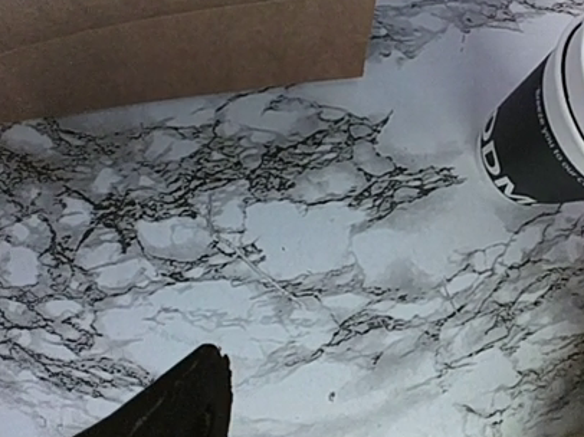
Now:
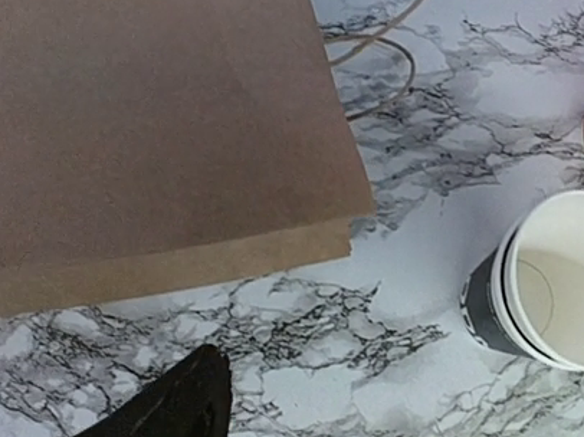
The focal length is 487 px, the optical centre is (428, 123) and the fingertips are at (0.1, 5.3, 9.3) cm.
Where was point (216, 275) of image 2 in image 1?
[205, 81]
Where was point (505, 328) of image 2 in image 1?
[563, 142]
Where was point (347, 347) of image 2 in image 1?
[349, 182]
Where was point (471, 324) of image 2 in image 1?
[496, 162]
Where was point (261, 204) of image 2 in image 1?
out of view
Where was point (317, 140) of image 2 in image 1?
out of view
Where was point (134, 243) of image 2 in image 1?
out of view
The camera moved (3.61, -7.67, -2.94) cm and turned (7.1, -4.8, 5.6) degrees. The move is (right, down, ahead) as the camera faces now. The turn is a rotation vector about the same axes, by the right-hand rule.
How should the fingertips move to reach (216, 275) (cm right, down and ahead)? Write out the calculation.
In image 1: (205, 81)
Lens distortion: too large to triangulate
Estimated depth ~ 27.4 cm
Right of the camera ~ -13.3 cm
Down from the camera ~ 9.5 cm
Offset = (right, down, depth) - fingertips = (-13.3, 9.5, 27.4) - (0.1, 5.3, 9.3) = (-13.4, 4.2, 18.1) cm
Would closing now pinch that exact spot? no
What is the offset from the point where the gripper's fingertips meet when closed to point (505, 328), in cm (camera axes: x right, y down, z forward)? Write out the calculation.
In image 1: (563, 142)
Lens distortion: too large to triangulate
Estimated depth ~ 22.4 cm
Right of the camera ~ 3.8 cm
Down from the camera ~ 10.1 cm
Offset = (right, down, depth) - fingertips = (3.8, 10.1, 22.4) - (0.1, 5.3, 9.3) = (3.7, 4.8, 13.1) cm
Would closing now pinch that exact spot? no
